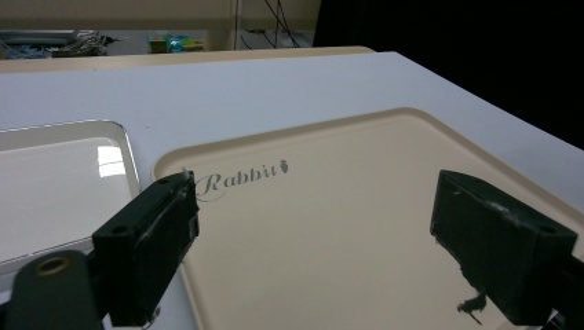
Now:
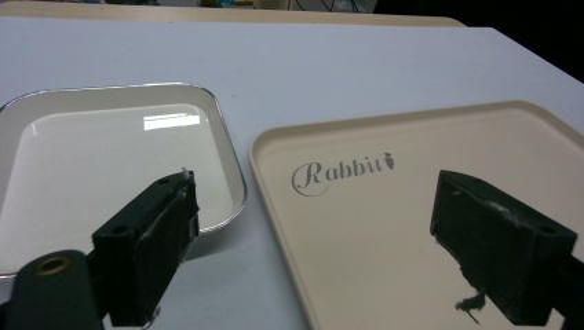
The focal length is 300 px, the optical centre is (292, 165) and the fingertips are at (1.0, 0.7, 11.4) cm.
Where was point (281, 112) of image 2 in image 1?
[189, 136]
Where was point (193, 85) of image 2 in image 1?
[104, 120]
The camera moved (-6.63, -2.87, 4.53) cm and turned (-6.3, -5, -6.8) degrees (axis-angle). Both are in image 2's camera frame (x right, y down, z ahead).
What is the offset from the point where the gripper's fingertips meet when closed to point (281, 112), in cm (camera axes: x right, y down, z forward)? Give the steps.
Same point in image 1: (189, 136)
Lens distortion: small
With the camera's turn undone = (189, 136) rotated by (6.3, 5, 6.8) degrees = (222, 93)
Shift in x = 222 - 281 = -59 px
Pixels from centre = 222 - 292 = -70 px
Depth = (focal length * move right - pixels from centre * move ahead) / shift = (300 * (-6.63) - (-70) * 4.53) / (-59) = (-1989 - (-317.1)) / (-59) = -1671.9 / (-59) = 28.3 cm
Right of the camera = (x - centre x) * depth / focal length = (281 - 292) * 28.3 / 300 = -1.0 cm
Down from the camera = (y - centre y) * depth / focal length = (112 - 165) * 28.3 / 300 = -5.0 cm
Offset = (right, down, depth) - fingertips = (-1.0, -5.0, 28.3) - (1.0, 0.7, 11.4) = (-2.0, -5.7, 16.9) cm
Between the fingers? no
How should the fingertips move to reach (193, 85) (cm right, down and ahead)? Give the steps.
Same point in image 1: (104, 120)
Lens distortion: small
With the camera's turn undone = (104, 120) rotated by (6.3, 5, 6.8) degrees = (143, 68)
Shift in x = 143 - 193 = -50 px
Pixels from centre = 143 - 292 = -149 px
Depth = (focal length * move right - pixels from centre * move ahead) / shift = (300 * (-6.63) - (-149) * 4.53) / (-50) = (-1989 - (-674.97)) / (-50) = -1314.03 / (-50) = 26.3 cm
Right of the camera = (x - centre x) * depth / focal length = (193 - 292) * 26.3 / 300 = -8.7 cm
Down from the camera = (y - centre y) * depth / focal length = (85 - 165) * 26.3 / 300 = -7.0 cm
Offset = (right, down, depth) - fingertips = (-8.7, -7.0, 26.3) - (1.0, 0.7, 11.4) = (-9.7, -7.7, 14.9) cm
Between the fingers? no
